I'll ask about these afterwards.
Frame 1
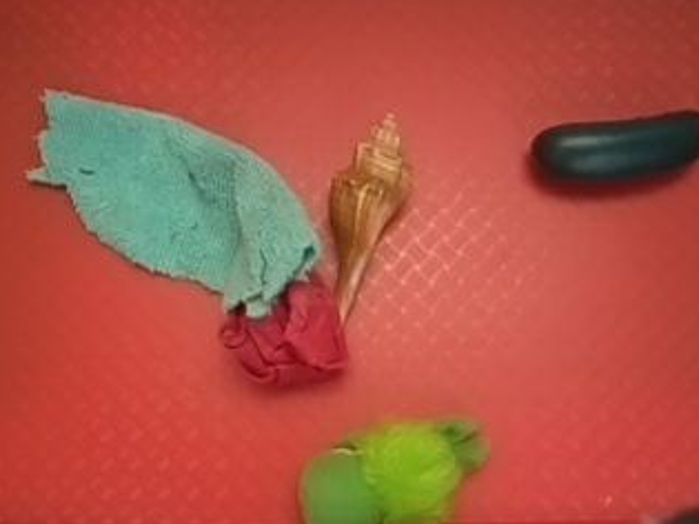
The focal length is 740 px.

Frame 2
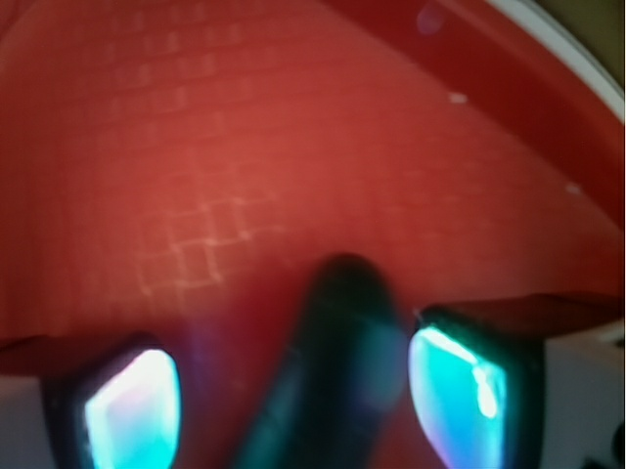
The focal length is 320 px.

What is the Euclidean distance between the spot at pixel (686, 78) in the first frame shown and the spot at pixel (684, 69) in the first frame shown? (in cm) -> roughly 0.4 cm
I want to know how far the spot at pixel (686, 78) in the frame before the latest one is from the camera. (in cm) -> Looks like 31.2 cm.
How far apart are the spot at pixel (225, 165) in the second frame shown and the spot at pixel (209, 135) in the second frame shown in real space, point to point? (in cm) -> Roughly 0.9 cm in a straight line.
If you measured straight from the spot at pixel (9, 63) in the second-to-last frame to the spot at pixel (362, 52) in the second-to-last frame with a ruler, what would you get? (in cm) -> approx 14.9 cm
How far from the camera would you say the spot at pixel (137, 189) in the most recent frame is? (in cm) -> Depth: 7.8 cm.
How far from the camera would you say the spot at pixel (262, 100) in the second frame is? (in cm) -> 8.1 cm from the camera.
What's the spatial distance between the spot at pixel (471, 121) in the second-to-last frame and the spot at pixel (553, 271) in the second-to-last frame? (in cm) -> Roughly 7.1 cm in a straight line.
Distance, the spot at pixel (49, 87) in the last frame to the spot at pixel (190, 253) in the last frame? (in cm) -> It comes to 5.7 cm.
